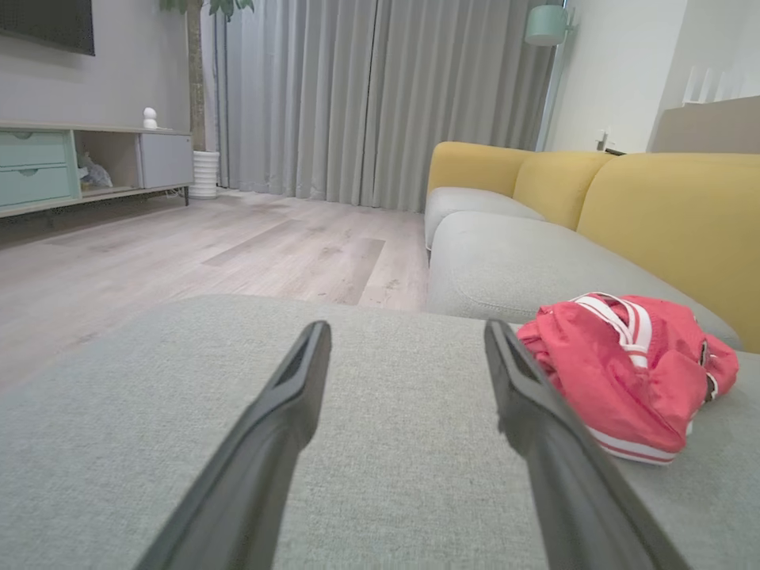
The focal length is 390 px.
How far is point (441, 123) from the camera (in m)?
3.464
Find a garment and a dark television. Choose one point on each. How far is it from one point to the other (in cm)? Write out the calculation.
Garment: pixel (628, 357), depth ≈ 26.1 cm
Dark television: pixel (51, 21), depth ≈ 174.5 cm
Offset in the image plane ≈ 231.9 cm
Depth offset = 174.5 - 26.1 = 148.4 cm
Straight-line distance = sqrt(offset in the image plane^2 + depth offset^2) = sqrt(231.9^2 + 148.4^2) = 275.3 cm
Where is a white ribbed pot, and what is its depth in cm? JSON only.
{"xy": [205, 158], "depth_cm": 290.5}
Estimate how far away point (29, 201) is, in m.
1.584
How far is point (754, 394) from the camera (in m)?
0.371
